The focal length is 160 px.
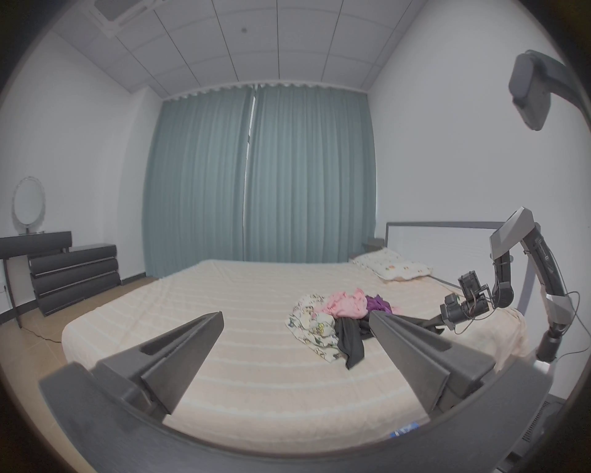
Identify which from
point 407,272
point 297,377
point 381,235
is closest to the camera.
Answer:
point 297,377

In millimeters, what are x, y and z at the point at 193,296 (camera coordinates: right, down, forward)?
(-538, 321, 735)

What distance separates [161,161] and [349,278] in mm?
2801

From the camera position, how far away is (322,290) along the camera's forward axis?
927mm

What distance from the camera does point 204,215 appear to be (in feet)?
6.139

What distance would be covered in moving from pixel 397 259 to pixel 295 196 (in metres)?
1.299

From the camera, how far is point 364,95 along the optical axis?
1834mm

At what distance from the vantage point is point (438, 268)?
921mm

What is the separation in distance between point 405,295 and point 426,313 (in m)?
0.220

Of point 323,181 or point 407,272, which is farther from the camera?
point 323,181

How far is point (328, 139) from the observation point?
187.5cm

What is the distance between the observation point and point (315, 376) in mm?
336

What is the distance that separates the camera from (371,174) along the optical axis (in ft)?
6.332

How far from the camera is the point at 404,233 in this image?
1.352 meters

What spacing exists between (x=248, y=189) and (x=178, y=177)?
3.422 ft

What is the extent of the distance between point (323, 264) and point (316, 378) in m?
1.264

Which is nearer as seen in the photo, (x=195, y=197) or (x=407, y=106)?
(x=407, y=106)

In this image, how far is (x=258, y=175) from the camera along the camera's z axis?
6.124ft

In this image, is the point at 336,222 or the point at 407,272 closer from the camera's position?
the point at 407,272

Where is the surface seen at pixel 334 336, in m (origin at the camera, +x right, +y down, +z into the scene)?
(0.133, 0.330, 0.467)

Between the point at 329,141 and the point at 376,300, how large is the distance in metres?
1.954

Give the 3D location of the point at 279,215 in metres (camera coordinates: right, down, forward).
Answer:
(-0.183, -0.256, 1.914)

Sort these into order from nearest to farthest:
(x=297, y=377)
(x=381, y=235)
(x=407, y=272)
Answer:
(x=297, y=377)
(x=407, y=272)
(x=381, y=235)
